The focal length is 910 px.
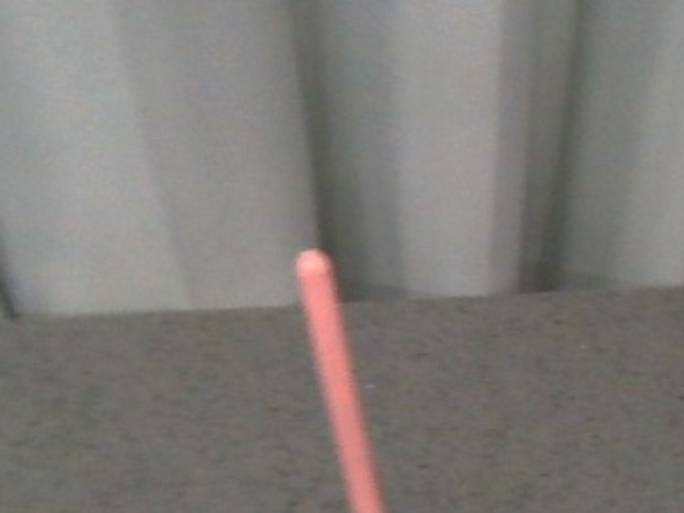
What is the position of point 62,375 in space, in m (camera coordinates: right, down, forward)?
(-0.139, 0.061, 0.473)

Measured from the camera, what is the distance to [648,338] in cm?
46.7

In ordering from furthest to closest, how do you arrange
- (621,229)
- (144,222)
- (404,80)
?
(621,229) > (144,222) > (404,80)

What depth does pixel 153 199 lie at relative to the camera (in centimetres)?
45.5

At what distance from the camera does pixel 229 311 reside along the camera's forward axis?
501 mm

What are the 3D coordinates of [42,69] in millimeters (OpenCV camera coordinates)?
(-129, -80, 423)

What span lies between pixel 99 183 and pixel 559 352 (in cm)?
24.4

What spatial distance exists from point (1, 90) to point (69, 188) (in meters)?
0.054

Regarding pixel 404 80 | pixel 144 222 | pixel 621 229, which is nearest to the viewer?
pixel 404 80

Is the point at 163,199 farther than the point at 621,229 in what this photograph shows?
No

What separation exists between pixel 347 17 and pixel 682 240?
21.6 cm

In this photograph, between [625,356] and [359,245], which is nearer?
[625,356]

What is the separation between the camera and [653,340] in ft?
1.527

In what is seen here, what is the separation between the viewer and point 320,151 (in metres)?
0.479

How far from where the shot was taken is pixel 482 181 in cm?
45.3

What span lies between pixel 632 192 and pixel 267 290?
20.6 cm

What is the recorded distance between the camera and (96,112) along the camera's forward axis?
1.406 feet

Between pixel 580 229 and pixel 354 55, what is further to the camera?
pixel 580 229

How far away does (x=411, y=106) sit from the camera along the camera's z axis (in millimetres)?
440

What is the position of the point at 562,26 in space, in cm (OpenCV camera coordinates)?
(11.2, -11.6, 46.0)

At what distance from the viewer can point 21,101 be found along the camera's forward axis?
43.9cm

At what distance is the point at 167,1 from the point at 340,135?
0.121m

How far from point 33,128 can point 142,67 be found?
0.076 meters
